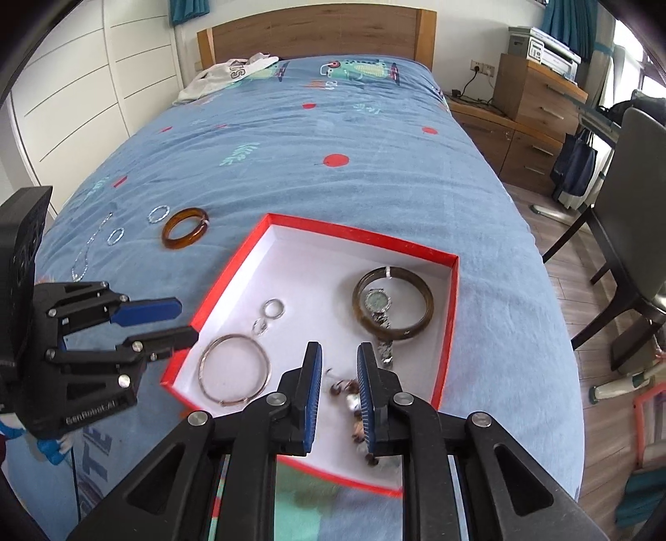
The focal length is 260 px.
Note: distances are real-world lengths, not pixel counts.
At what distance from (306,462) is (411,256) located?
0.203m

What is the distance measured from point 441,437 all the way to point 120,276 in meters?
0.394

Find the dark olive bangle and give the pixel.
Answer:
[393, 308]

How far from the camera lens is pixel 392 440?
64 millimetres

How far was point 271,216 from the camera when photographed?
0.871 feet

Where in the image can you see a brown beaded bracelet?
(352, 395)

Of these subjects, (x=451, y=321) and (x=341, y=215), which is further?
(x=341, y=215)

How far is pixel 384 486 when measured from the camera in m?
0.143

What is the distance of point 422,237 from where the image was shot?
0.929 ft

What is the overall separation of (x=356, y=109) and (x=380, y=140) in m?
0.243

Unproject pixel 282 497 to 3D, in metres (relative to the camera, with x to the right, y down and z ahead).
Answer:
(-0.042, 0.161, 0.141)

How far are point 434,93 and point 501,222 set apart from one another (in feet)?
3.238

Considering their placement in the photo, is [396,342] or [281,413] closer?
[281,413]

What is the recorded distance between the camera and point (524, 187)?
1266 millimetres

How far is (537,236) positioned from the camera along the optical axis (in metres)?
1.019

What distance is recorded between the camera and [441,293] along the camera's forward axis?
23.2 cm

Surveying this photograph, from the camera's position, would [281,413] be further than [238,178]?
No

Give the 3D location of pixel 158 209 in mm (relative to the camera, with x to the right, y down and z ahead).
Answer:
(-304, -125, 341)

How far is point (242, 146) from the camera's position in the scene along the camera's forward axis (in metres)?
0.460
